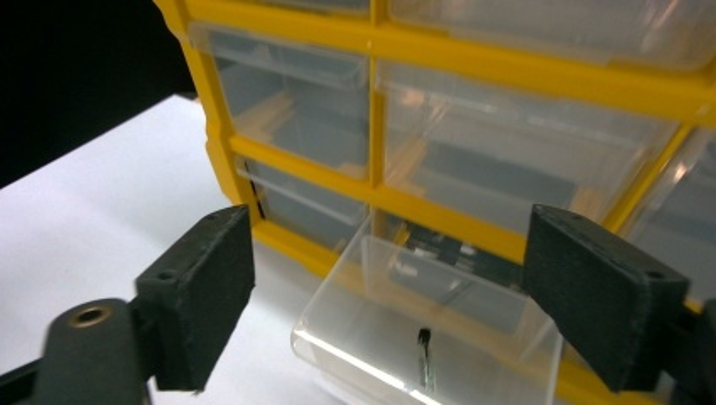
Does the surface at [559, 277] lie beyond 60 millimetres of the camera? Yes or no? yes
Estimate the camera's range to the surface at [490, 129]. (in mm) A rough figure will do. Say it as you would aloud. one hundred sixty-five millimetres
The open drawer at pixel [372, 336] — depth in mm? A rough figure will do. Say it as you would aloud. two hundred eighty millimetres
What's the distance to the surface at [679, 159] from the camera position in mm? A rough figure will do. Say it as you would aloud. one hundred thirty-one millimetres
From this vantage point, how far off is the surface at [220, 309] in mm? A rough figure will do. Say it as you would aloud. eighty millimetres
